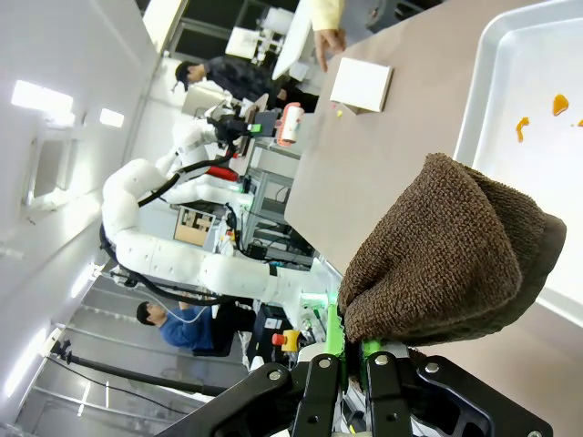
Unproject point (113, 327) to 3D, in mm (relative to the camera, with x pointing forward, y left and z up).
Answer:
(3624, 2142, -1224)

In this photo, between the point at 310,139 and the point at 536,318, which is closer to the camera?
the point at 536,318

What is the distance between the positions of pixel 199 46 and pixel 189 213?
3475mm

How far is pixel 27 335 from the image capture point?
93.64 inches

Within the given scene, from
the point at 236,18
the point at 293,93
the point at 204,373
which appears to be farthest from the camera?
the point at 236,18

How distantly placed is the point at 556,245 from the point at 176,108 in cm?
606.8

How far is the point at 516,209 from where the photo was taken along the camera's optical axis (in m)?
0.098

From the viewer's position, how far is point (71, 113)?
2572mm

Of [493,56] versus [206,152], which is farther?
[206,152]

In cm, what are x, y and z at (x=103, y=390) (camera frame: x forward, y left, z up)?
(252.4, 170.9, -151.0)

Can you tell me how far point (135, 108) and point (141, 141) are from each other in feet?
2.383

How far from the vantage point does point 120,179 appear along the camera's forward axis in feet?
2.934

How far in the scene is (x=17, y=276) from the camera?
7.047ft

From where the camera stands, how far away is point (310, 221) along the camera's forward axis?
34.86 inches

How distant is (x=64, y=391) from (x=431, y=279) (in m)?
3.351

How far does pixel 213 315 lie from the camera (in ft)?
8.177

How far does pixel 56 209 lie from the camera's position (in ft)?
9.186

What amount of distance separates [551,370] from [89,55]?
360.6 cm

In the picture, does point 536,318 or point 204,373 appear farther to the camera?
point 204,373

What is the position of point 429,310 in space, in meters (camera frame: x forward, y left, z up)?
(0.102, -0.048, -0.028)

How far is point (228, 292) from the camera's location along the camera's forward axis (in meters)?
0.872

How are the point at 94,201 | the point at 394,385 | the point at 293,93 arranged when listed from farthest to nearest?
the point at 94,201 > the point at 293,93 > the point at 394,385

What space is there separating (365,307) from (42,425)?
3.155 meters
